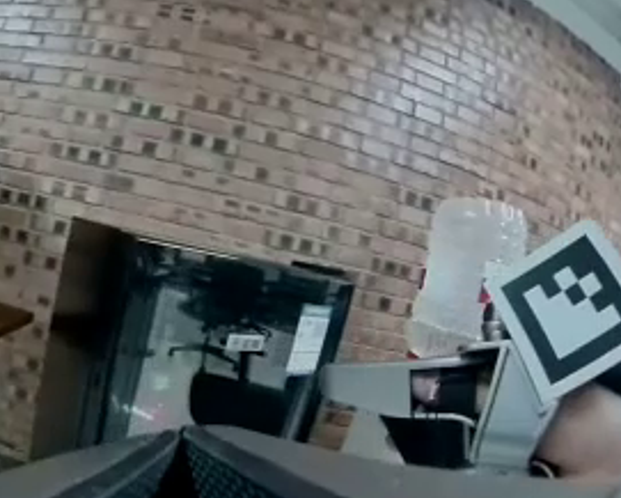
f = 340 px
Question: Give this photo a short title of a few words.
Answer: Tilted view of a brick-walled room

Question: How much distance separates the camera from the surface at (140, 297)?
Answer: 328 mm.

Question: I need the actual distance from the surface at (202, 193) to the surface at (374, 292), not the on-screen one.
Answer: 654 mm.

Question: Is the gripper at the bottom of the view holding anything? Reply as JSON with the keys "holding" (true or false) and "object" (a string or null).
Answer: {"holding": false, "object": null}

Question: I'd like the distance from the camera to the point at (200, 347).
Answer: 393 mm.

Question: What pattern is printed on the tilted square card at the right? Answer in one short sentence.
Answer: It has a black-and-white blocky marker pattern with a thick black border.

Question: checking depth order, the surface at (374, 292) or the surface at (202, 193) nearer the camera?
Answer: The surface at (202, 193).

